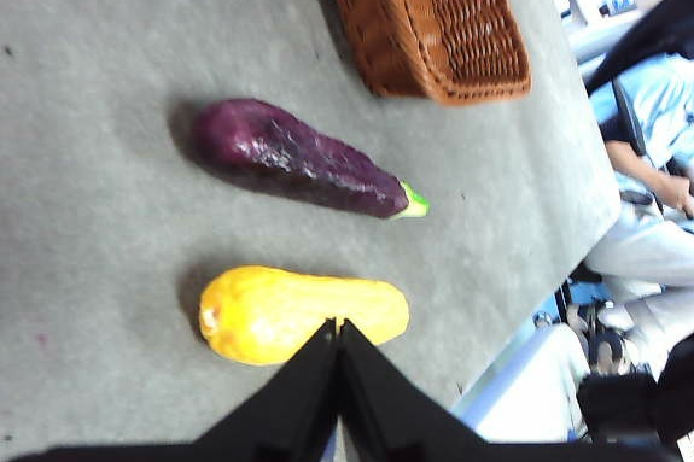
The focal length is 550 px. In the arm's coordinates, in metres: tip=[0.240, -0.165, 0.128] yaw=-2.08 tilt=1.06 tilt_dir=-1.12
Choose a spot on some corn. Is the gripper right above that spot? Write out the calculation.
Corn: at (305, 314)
Spot straight below the gripper: (114, 392)
Gap right in the picture ≈ 0.066 m
Gap up in the picture ≈ 0.036 m
Picture right, in the arm's axes = (cos(yaw), sin(yaw)) = (cos(-2.08), sin(-2.08)) = (-0.487, -0.873)
Picture up, in the arm's axes = (-sin(yaw), cos(yaw)) = (0.873, -0.487)
Move = gap right · picture right + gap up · picture up = 0.066 · (-0.487, -0.873) + 0.036 · (0.873, -0.487) = (-0.001, -0.075) m
Goal = tip + move = (0.240, -0.165) + (-0.001, -0.075) = (0.239, -0.240) m
Length of the move = √((-0.001)² + (-0.075)²) = 0.075 m
Lined up (within 0.02 m)? 0.075 ≥ 0.02, so no
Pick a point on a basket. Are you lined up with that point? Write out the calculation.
Basket: at (431, 15)
Spot straight below the gripper: (114, 392)
Gap right in the picture ≈ 0.216 m
Gap up in the picture ≈ 0.336 m
Picture right, in the arm's axes = (cos(yaw), sin(yaw)) = (cos(-2.08), sin(-2.08)) = (-0.487, -0.873)
Picture up, in the arm's axes = (-sin(yaw), cos(yaw)) = (0.873, -0.487)
Move = gap right · picture right + gap up · picture up = 0.216 · (-0.487, -0.873) + 0.336 · (0.873, -0.487) = (0.188, -0.352) m
Goal = tip + move = (0.240, -0.165) + (0.188, -0.352) = (0.428, -0.517) m
Length of the move = √(0.188² + (-0.352)²) = 0.399 m
Lined up (within 0.02 m)? 0.399 ≥ 0.02, so no
